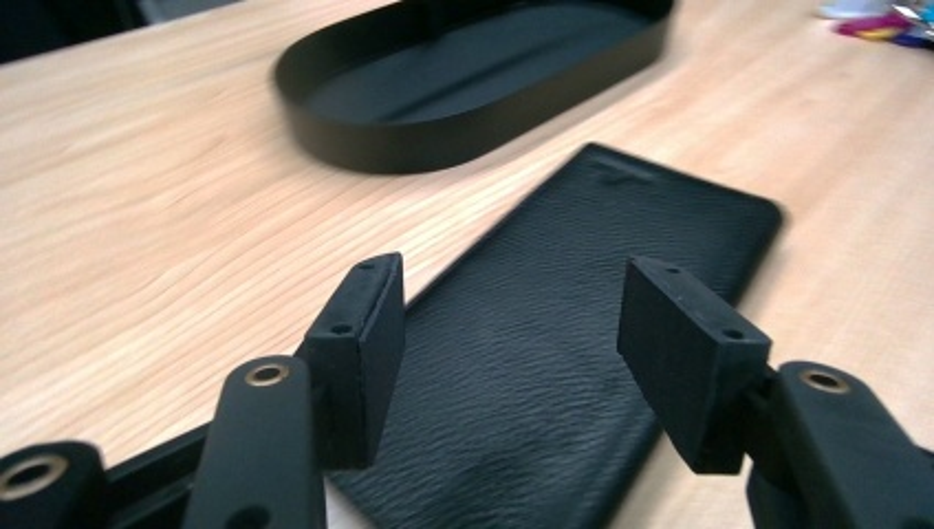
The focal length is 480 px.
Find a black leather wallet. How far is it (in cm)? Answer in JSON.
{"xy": [520, 435], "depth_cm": 14.5}
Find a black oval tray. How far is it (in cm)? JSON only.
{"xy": [430, 78], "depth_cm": 32.4}
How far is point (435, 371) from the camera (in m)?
0.161
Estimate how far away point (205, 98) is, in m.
0.313
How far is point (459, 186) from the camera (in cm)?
24.0
